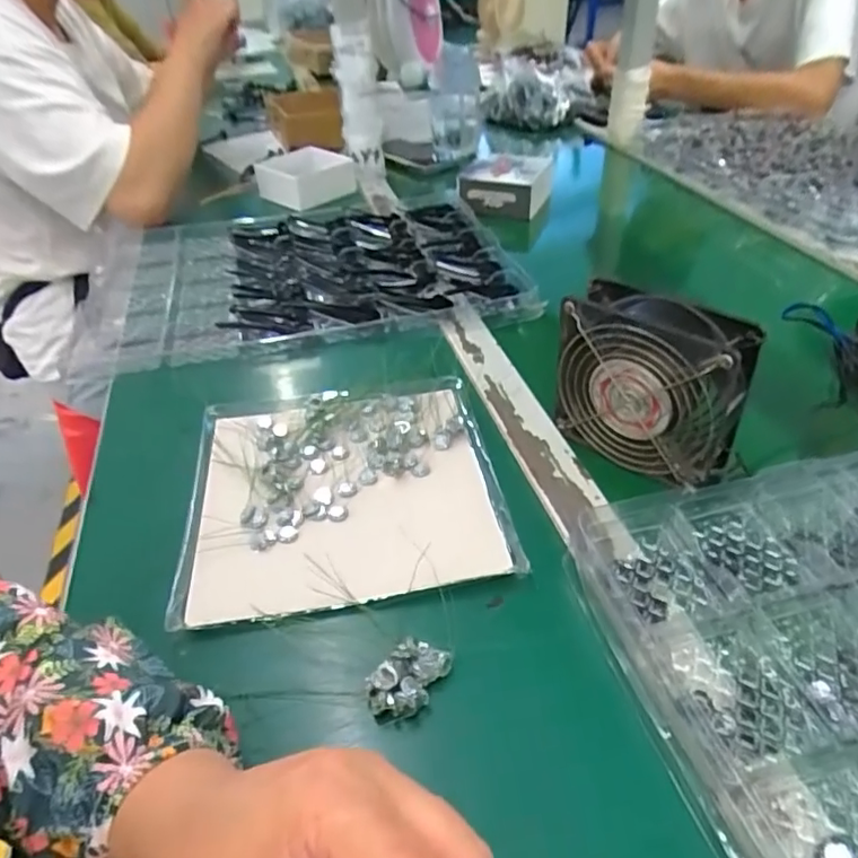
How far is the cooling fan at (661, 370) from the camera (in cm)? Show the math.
Opposite edges: (559, 356), (743, 411)
Physical span ~ 13.0 cm
Span in pixels = sqrt((743 - 559)**2 + (411 - 356)**2) = 192 px
Focal length ~ 630 px
Distance = focal length * physical span / span in pixels = 630 * 13.0 / 192 = 42.7 cm
